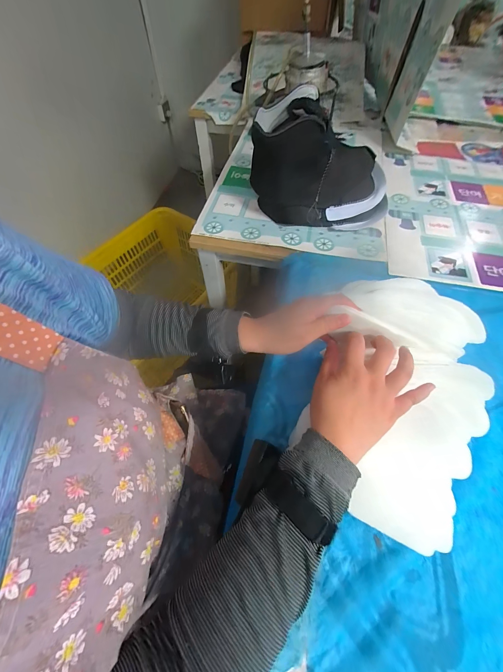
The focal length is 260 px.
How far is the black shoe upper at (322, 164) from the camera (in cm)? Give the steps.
Endpoints: (311, 84), (311, 227)
Physical span ≈ 27.2 cm
Span in pixels = 227 - 84 = 143 px
Distance from the camera = focal length * physical span / span in pixels = 260 * 27.2 / 143 = 49.5 cm
